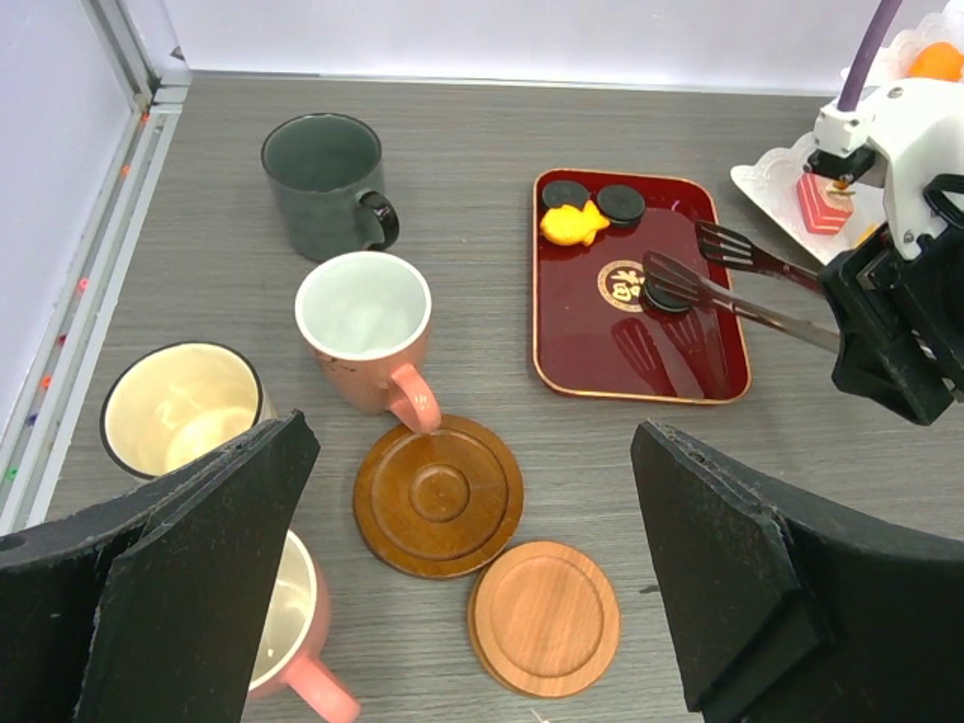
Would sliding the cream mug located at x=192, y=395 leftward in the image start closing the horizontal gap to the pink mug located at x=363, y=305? no
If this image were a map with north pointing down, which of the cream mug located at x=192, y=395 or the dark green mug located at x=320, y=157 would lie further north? the cream mug
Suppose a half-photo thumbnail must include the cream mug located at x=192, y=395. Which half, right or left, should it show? left
